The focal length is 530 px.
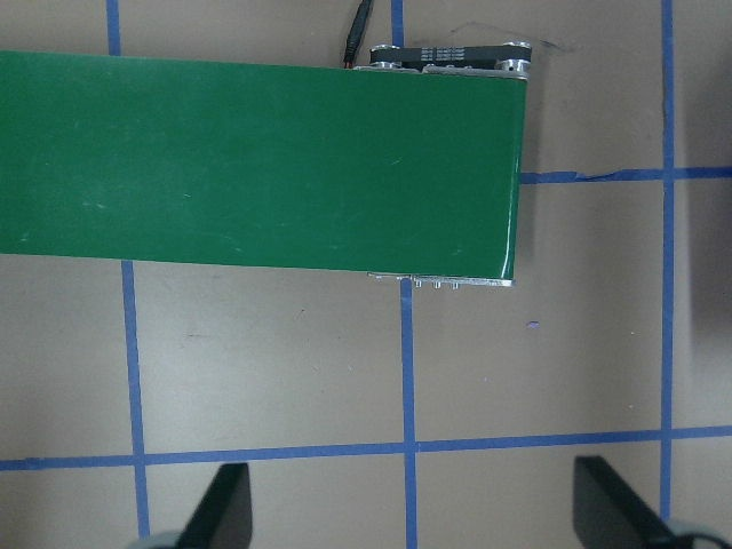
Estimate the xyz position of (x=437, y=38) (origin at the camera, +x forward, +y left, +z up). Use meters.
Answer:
(0.469, -0.057, 0.207)

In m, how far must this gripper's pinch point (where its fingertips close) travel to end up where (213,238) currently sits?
0.29

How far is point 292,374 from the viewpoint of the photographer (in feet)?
1.60

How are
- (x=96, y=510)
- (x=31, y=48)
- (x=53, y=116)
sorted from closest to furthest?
(x=53, y=116), (x=31, y=48), (x=96, y=510)

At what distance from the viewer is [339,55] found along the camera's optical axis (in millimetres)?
465

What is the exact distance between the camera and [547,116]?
0.48 meters

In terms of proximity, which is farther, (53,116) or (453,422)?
(453,422)

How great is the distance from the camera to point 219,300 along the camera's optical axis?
0.48 meters

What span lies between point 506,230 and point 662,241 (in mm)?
187

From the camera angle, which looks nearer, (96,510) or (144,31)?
(144,31)

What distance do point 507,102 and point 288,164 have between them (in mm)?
173

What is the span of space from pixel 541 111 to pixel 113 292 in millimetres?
418

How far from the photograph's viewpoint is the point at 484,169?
406mm

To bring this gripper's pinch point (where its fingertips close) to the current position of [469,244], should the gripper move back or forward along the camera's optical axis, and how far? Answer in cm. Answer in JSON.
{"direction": "forward", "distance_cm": 24.8}

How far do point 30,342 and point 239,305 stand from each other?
0.626ft

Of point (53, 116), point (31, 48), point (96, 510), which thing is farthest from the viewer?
point (96, 510)

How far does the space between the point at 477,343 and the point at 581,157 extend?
0.20 metres

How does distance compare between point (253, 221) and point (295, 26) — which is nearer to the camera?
point (253, 221)

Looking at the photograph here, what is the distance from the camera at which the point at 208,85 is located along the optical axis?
39.3 cm

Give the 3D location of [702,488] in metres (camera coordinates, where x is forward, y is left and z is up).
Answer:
(0.513, -0.322, -0.213)

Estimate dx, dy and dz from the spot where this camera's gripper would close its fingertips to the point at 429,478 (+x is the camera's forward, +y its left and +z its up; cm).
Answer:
(34.1, -4.3, -13.7)

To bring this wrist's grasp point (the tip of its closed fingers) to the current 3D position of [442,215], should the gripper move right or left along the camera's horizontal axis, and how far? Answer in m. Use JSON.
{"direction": "right", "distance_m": 0.042}

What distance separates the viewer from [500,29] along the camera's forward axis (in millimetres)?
470

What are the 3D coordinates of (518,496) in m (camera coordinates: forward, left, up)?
(0.505, -0.139, -0.216)

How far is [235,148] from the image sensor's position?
39.7 cm

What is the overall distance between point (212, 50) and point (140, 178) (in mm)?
144

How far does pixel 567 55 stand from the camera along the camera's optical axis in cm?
47.5
